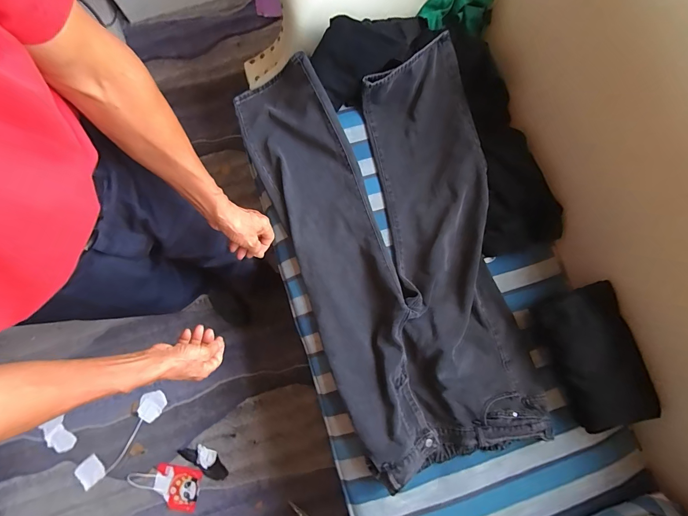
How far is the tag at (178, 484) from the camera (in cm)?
104.1
